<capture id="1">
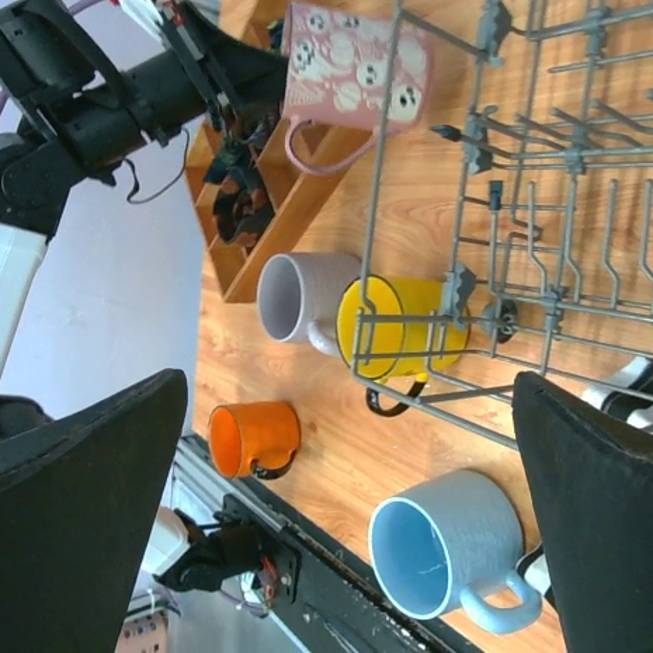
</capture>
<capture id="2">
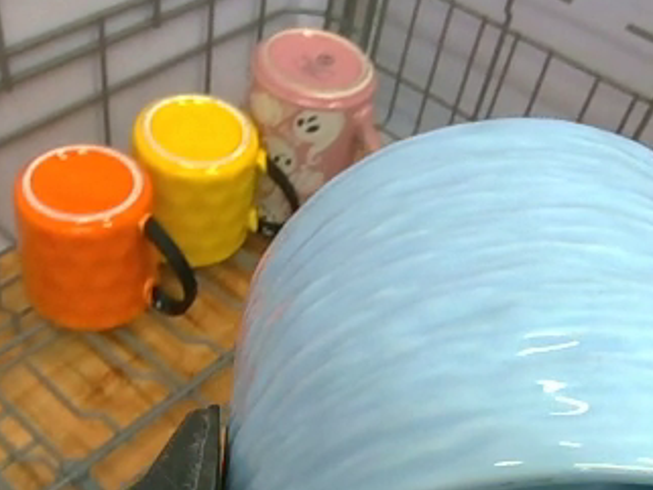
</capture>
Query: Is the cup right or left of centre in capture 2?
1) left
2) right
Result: 1) left
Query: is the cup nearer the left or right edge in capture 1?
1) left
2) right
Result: 2) right
